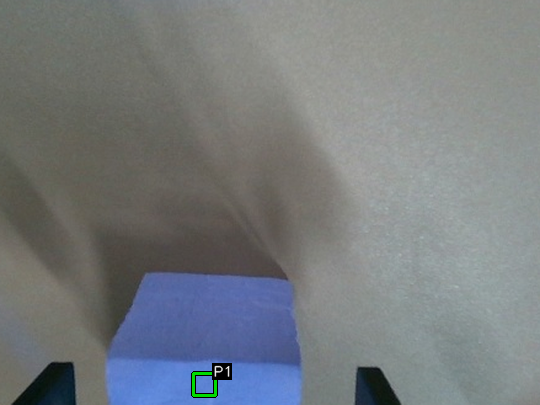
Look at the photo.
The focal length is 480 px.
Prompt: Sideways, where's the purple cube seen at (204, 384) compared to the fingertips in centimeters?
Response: Left by 0.2 cm

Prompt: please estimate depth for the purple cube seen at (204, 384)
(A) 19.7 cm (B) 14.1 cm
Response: B

